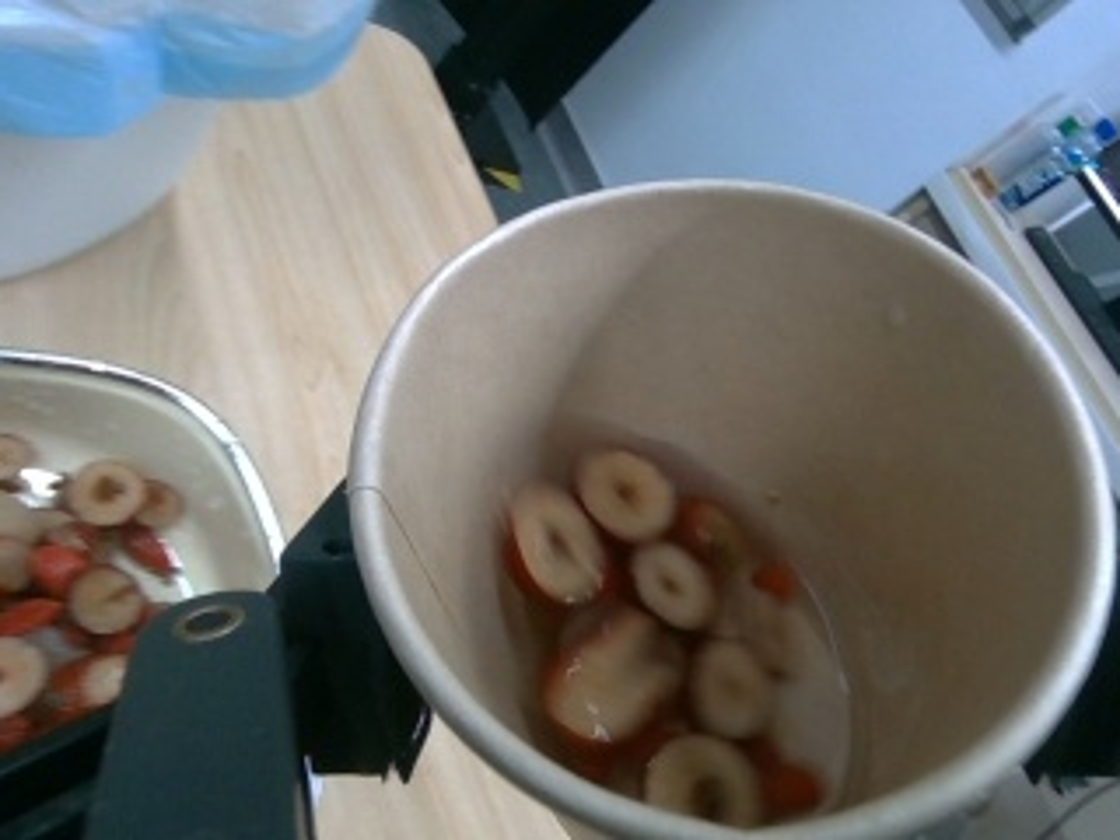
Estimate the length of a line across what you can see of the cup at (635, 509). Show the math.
Real size: about 7.0 cm
Endpoints: (351, 509), (1111, 509)
Size in the image = 1111 - 351 = 760 px
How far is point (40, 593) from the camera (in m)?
0.165
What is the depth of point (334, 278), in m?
0.432
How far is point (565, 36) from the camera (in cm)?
149.8
